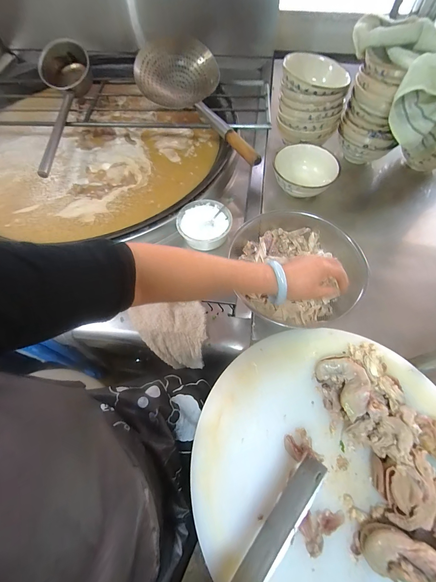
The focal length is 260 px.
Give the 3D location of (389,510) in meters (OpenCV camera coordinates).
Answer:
(0.238, 0.305, 0.359)

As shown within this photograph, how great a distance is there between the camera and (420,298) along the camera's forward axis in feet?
1.833

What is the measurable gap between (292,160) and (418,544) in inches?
27.76

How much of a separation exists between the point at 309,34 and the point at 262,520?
1.126 m

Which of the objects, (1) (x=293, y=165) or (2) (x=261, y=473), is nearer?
(2) (x=261, y=473)

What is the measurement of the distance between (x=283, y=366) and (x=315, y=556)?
252 mm

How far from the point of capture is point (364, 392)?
39.6cm

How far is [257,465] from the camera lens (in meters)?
0.406

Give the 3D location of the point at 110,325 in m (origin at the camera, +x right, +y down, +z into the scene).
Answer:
(-0.237, 0.075, 0.569)

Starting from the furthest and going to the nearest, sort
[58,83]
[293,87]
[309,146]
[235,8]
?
[58,83] > [235,8] > [309,146] > [293,87]

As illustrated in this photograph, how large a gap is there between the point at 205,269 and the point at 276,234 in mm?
293

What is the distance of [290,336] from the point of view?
1.608 feet

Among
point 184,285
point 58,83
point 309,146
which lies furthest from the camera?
point 58,83

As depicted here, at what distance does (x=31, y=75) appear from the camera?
2.417ft

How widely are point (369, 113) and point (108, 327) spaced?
27.88 inches

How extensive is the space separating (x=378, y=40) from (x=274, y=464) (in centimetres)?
74.3

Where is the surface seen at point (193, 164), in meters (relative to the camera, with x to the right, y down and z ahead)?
(-0.073, -0.374, 0.769)

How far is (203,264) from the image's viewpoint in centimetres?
34.9

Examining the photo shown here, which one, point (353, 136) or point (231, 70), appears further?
point (231, 70)

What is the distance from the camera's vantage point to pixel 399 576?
30.3 cm

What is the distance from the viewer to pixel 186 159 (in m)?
0.775

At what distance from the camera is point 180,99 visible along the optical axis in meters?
0.738

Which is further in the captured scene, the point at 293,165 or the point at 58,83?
the point at 58,83
